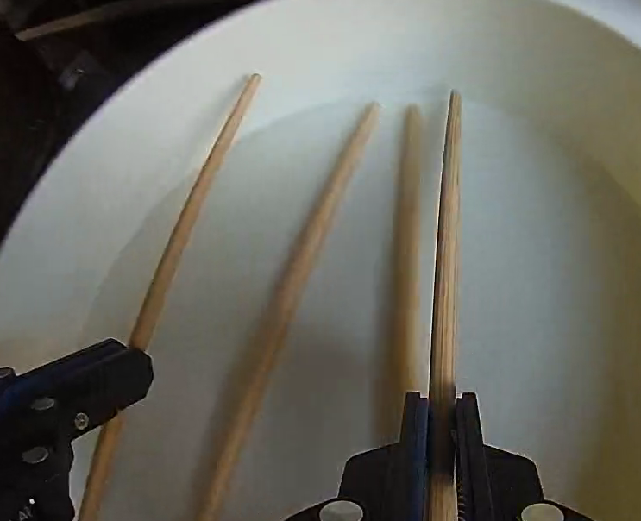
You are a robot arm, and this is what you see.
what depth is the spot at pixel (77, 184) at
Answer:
The spot at pixel (77, 184) appears at a camera distance of 23.0 cm.
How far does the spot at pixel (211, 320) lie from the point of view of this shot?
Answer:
The depth of the spot at pixel (211, 320) is 20.9 cm.
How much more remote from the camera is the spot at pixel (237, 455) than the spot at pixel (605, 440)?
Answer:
The spot at pixel (237, 455) is more remote from the camera than the spot at pixel (605, 440) by 4.9 cm.
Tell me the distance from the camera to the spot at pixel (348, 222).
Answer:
The distance from the camera to the spot at pixel (348, 222) is 19.9 cm.
